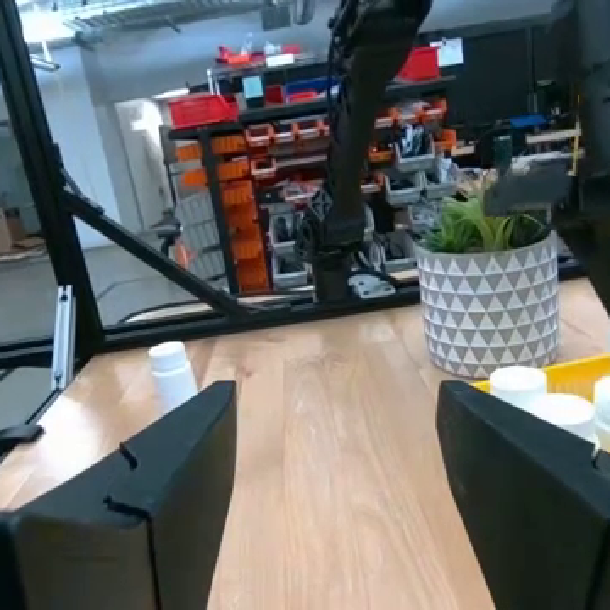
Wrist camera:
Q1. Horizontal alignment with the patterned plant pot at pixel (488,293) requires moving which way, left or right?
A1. Right!

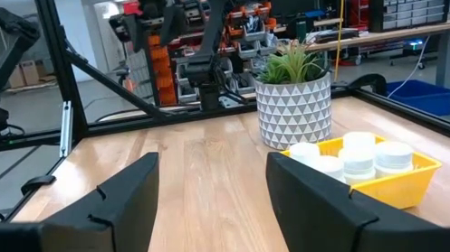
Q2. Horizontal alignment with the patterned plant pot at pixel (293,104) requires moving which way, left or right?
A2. Right!

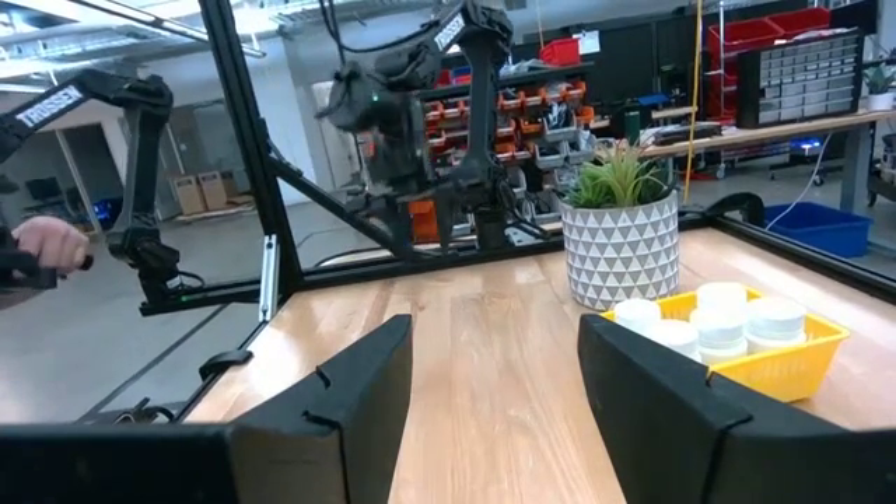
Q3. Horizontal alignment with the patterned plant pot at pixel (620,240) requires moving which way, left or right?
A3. Right!

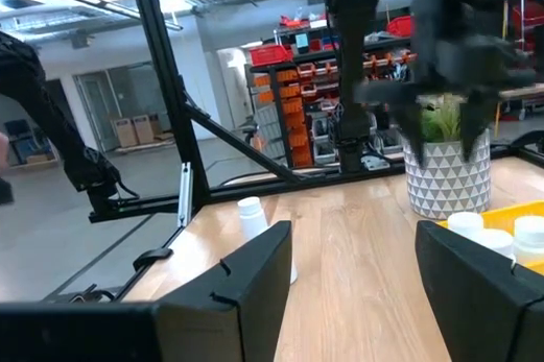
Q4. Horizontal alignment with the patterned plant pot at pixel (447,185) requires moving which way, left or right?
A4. Right!

